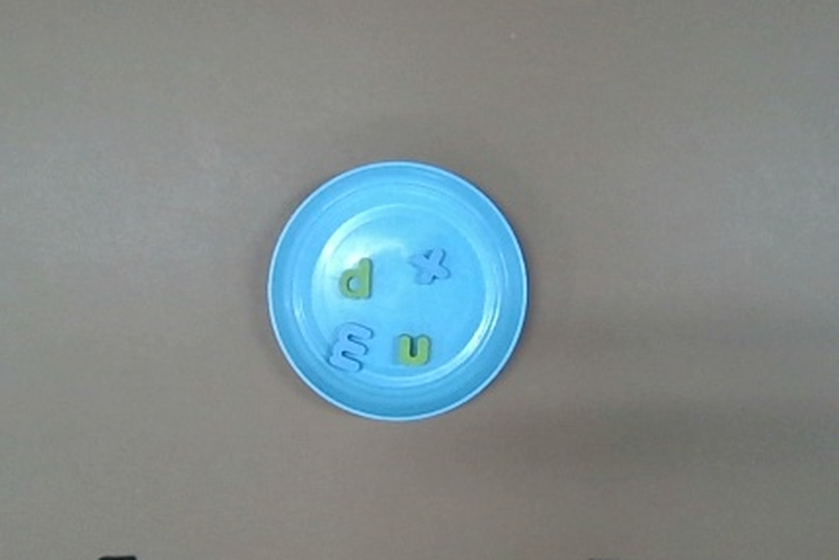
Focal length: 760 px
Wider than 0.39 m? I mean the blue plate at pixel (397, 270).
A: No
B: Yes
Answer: A
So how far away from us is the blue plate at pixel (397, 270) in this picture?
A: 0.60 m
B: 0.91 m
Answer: A
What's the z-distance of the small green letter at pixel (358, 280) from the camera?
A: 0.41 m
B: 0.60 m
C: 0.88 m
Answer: B
